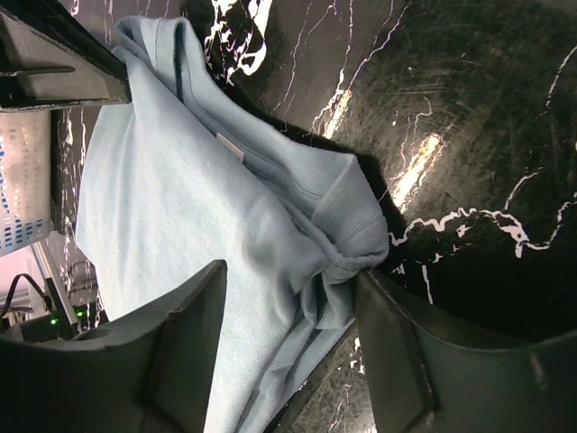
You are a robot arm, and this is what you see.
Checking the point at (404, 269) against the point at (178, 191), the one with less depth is the point at (404, 269).
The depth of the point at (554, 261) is 10.2 cm.
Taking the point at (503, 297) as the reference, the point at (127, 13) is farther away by 15.8 cm.
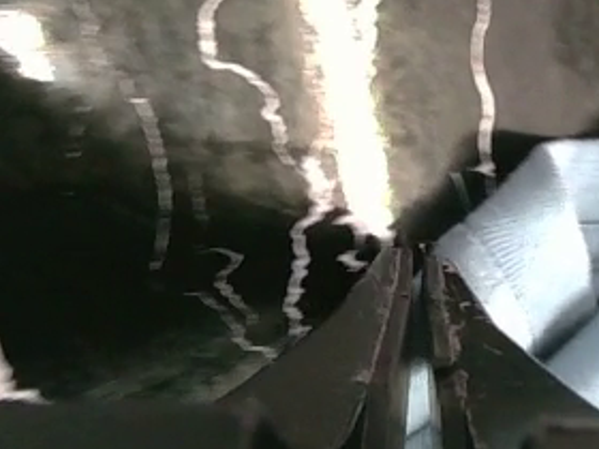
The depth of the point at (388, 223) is 15.2 cm.
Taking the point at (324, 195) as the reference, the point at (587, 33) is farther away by 2.3 cm.
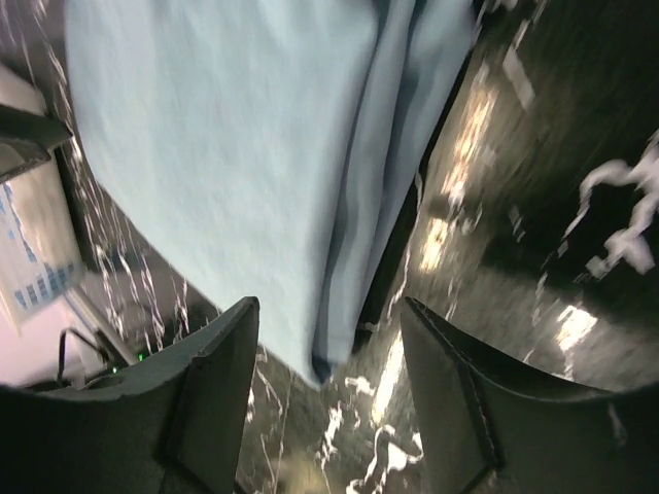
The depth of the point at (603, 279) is 12.9 cm.
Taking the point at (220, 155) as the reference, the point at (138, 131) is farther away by 4.8 cm.
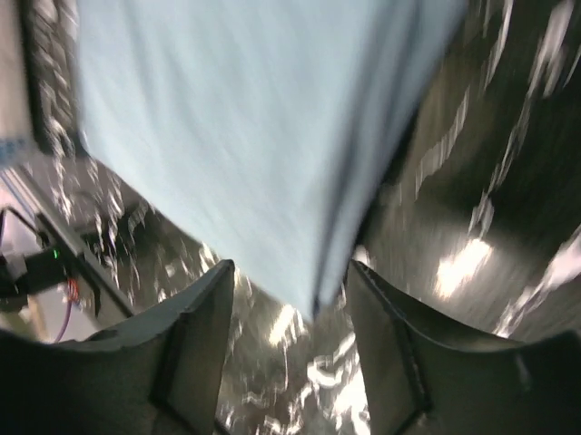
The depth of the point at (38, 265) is 52.0 cm.
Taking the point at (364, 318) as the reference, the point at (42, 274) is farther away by 40.3 cm.
